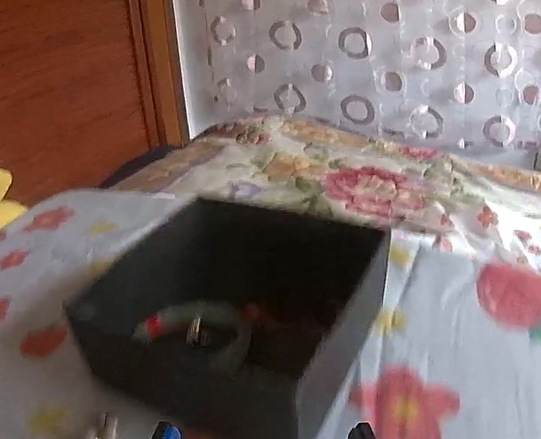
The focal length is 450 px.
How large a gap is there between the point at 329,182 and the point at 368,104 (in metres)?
1.061

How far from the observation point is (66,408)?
0.211 m

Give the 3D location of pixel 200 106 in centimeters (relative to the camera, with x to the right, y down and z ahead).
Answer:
(-36.3, -61.6, 234.5)

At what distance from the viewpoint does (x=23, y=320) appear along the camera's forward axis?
11.21 inches

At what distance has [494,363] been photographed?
0.221 meters

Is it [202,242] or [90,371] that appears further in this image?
[202,242]

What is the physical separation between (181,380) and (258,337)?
74mm

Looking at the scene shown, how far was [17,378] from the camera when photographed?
233 millimetres

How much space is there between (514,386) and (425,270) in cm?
11.4

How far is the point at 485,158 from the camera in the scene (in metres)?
1.875

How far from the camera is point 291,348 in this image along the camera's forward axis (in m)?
0.236

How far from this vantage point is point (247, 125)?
137.9cm

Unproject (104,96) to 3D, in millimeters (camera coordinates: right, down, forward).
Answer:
(-443, -355, 1152)

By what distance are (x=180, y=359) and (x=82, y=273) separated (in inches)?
7.72

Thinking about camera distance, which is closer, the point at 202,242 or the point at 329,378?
the point at 329,378

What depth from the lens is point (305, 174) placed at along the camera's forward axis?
1.130m

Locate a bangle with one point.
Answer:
[192, 331]
